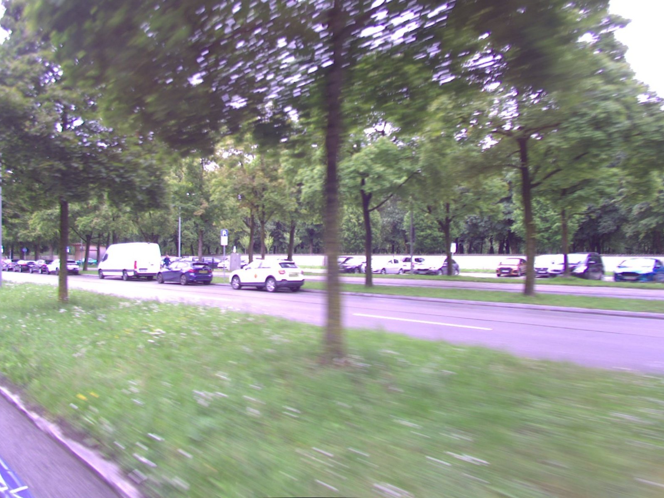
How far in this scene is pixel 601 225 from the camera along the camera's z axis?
2062 inches

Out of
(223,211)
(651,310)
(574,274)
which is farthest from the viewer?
(223,211)

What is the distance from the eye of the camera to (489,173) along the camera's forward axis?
1543 centimetres

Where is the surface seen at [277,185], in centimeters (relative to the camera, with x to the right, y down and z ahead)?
(-310, -350, 2332)

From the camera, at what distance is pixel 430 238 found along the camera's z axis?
4846 cm

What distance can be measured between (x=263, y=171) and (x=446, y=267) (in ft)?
39.9

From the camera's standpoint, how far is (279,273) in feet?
61.9

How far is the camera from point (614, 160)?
557 inches

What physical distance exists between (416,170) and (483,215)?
1204cm

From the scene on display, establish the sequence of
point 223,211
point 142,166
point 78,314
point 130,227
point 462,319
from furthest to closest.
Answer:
point 130,227
point 223,211
point 462,319
point 142,166
point 78,314

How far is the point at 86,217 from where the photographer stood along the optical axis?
3879 cm

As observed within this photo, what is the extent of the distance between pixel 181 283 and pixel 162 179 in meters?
15.3

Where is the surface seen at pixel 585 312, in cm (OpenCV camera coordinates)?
(777, 190, 1309)

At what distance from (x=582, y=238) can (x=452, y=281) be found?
3712 centimetres

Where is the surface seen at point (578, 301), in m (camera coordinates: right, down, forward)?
(8.20, 1.71, 14.20)

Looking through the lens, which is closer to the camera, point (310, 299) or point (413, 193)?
point (310, 299)

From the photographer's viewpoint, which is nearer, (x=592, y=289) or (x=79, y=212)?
(x=592, y=289)

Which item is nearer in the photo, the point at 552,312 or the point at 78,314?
the point at 78,314

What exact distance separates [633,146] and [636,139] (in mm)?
393

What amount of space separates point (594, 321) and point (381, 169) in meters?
8.50

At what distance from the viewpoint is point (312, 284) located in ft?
75.6

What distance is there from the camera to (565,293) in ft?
55.3

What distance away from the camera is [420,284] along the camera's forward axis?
21769 millimetres
